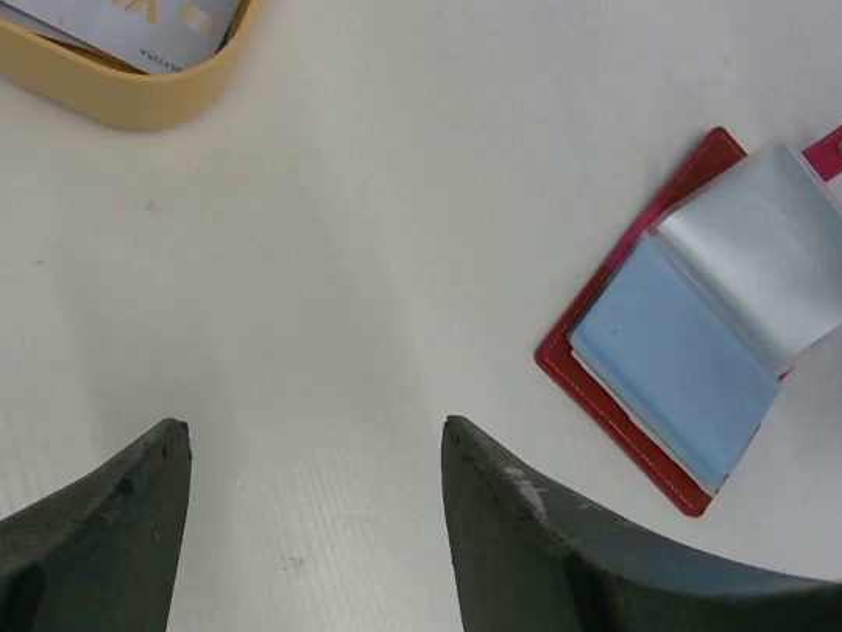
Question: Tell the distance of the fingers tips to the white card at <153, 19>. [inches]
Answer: 6.7

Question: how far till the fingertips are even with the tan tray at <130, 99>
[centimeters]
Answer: 12.4

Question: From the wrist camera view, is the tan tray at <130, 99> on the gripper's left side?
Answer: Yes.

